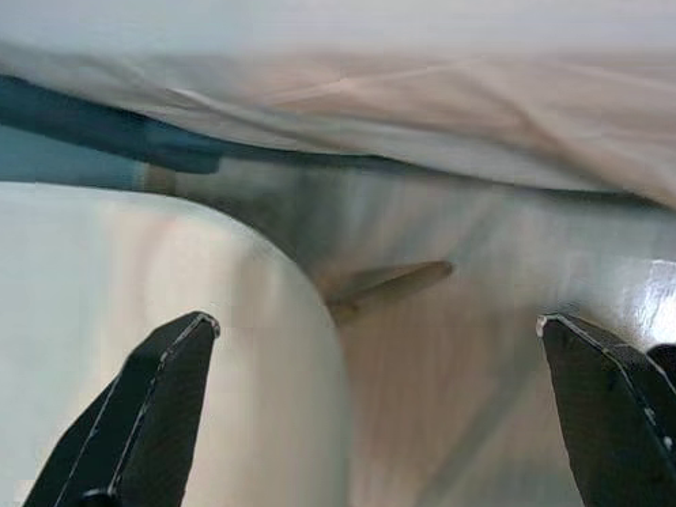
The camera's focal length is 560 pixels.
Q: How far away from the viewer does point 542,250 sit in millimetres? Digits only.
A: 640
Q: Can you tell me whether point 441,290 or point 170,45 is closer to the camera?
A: point 170,45
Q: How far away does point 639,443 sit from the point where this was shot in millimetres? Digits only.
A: 76
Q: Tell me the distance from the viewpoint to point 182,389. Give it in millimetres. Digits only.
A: 93
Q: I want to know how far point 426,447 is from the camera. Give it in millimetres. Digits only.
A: 681
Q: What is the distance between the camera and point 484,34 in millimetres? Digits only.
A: 270
